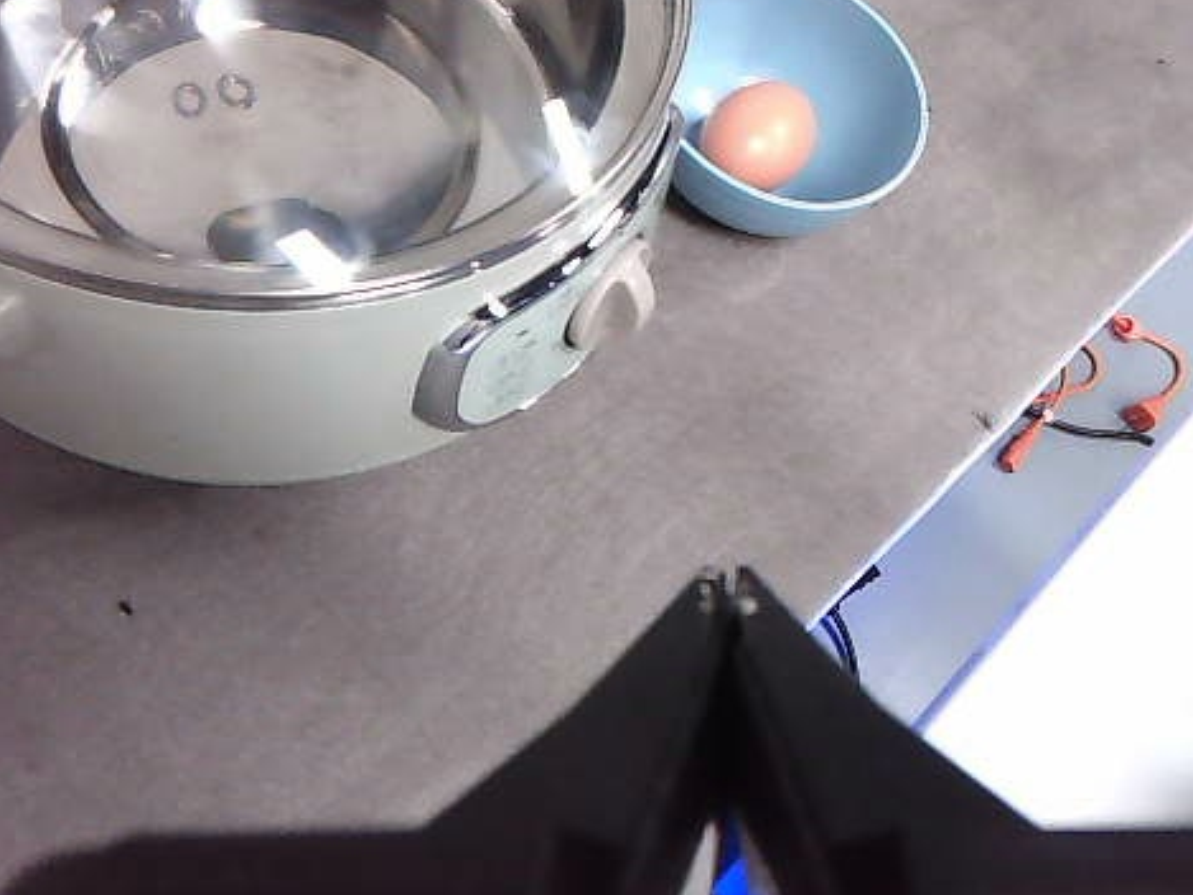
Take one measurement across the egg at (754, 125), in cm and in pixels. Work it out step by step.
Actual size ~ 4.1 cm
Edges: (726, 97), (798, 169)
Apparent size = sqrt((798 - 726)**2 + (169 - 97)**2) = 102 px
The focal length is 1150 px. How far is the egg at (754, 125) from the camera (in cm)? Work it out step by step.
Depth = focal length * actual size / apparent size = 1150 * 4.1 / 102 = 46.2 cm
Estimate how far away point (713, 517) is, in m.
0.42
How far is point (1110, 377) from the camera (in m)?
1.47
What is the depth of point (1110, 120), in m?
0.58
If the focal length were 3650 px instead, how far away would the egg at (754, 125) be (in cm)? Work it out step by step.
Depth = focal length * actual size / apparent size = 3650 * 4.1 / 102 = 146.7 cm
